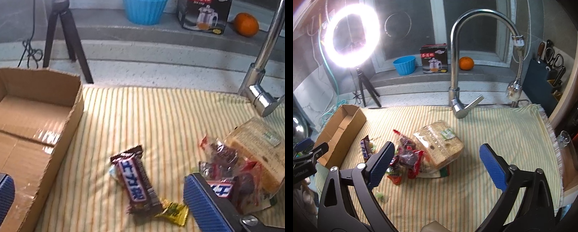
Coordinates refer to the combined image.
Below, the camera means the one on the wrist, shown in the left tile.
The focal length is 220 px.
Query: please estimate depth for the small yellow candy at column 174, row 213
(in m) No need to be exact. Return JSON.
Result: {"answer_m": 0.25}
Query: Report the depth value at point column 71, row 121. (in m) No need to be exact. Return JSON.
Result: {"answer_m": 0.27}
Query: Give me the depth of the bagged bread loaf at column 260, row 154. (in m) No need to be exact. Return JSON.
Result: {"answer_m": 0.28}
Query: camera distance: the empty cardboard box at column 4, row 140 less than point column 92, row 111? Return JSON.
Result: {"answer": true}
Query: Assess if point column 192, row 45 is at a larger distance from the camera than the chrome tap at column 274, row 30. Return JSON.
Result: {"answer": true}
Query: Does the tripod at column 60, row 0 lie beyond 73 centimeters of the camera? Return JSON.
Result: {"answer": false}
